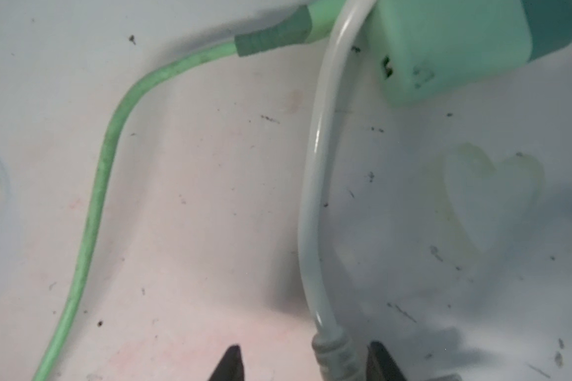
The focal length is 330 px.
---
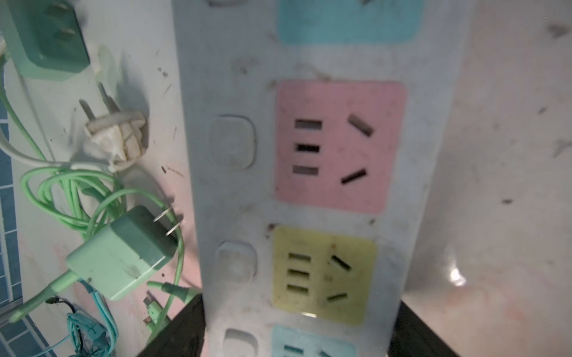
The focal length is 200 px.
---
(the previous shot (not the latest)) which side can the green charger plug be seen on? right
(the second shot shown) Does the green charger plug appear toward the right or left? left
